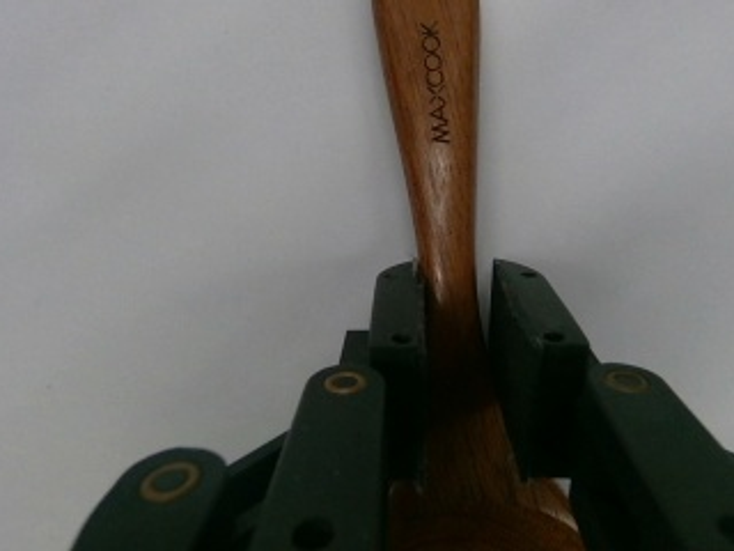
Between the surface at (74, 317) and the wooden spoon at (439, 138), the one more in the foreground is the wooden spoon at (439, 138).
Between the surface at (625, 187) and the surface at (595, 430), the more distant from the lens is the surface at (625, 187).
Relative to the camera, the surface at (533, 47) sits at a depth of 111 millimetres.
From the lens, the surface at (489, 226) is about 110 millimetres away.
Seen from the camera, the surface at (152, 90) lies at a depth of 116 millimetres.
